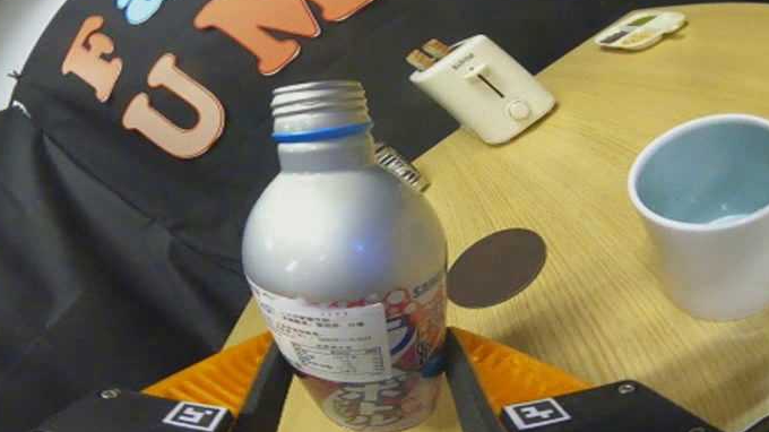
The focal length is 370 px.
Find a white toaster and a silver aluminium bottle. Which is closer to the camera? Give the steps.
White toaster: pixel (485, 87), depth ≈ 41.7 cm
Silver aluminium bottle: pixel (347, 270), depth ≈ 9.1 cm
Comparison: 9.1 < 41.7
Closer to the camera: silver aluminium bottle
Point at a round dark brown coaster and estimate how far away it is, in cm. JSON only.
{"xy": [495, 267], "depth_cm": 27.0}
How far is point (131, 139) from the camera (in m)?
0.991
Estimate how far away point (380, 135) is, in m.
0.866
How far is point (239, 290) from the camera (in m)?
1.171
